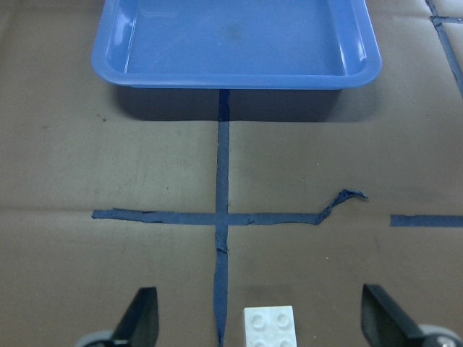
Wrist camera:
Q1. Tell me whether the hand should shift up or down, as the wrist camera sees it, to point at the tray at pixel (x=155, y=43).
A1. up

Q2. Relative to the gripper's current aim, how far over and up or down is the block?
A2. right: 11 mm; down: 46 mm

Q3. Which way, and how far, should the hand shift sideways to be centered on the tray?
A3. left: 95 mm

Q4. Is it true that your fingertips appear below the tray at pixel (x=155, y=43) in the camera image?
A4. yes

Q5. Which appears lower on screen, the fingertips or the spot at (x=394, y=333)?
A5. the spot at (x=394, y=333)

